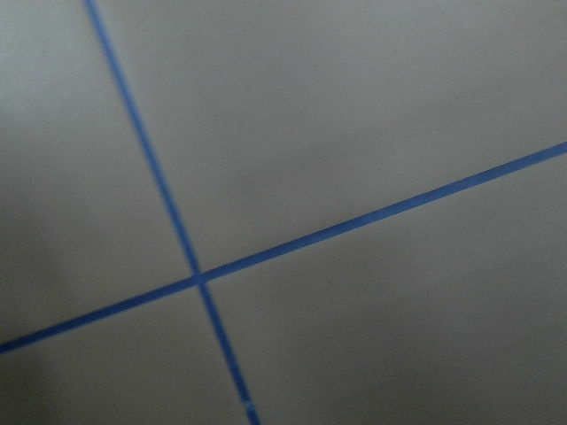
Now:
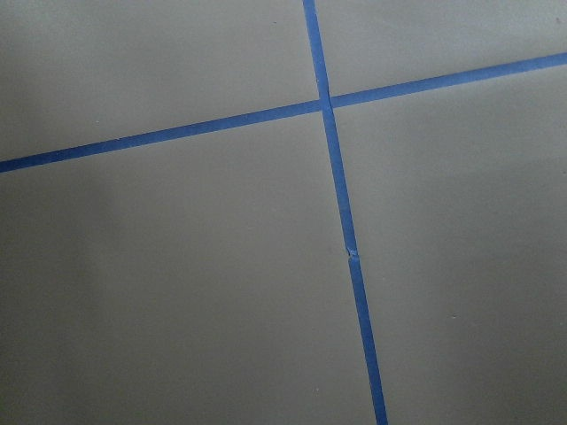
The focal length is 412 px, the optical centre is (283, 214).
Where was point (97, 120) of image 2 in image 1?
[3, 325]
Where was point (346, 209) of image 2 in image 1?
[234, 367]
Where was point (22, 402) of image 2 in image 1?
out of view
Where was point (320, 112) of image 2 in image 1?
[195, 287]
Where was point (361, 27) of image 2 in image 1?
[216, 208]
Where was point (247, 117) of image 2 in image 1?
[133, 302]
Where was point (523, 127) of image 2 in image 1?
[372, 272]
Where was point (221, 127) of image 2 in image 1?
[112, 314]
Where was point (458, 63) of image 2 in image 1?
[306, 226]
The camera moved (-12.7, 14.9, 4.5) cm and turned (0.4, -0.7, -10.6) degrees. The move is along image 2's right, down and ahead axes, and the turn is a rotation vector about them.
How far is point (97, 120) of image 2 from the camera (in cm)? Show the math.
In image 1: (3, 325)
Lens distortion: small
With the camera's turn undone = (3, 325) rotated by (-0.4, 0.7, 10.6) degrees = (-6, 275)
Parallax in y = 275 - 120 = 155 px
Pixels from centre = 275 - 214 = 61 px
Depth = (focal length * move down - pixels from centre * move ahead) / parallax = (412 * 14.9 - 61 * 4.5) / 155 = (6138.8 - 274.5) / 155 = 5864.3 / 155 = 37.8 cm
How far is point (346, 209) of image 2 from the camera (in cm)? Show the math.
In image 1: (234, 367)
Lens distortion: small
With the camera's turn undone = (234, 367) rotated by (-0.4, 0.7, 10.6) degrees = (211, 359)
Parallax in y = 359 - 209 = 150 px
Pixels from centre = 359 - 214 = 145 px
Depth = (focal length * move down - pixels from centre * move ahead) / parallax = (412 * 14.9 - 145 * 4.5) / 150 = (6138.8 - 652.5) / 150 = 5486.3 / 150 = 36.6 cm
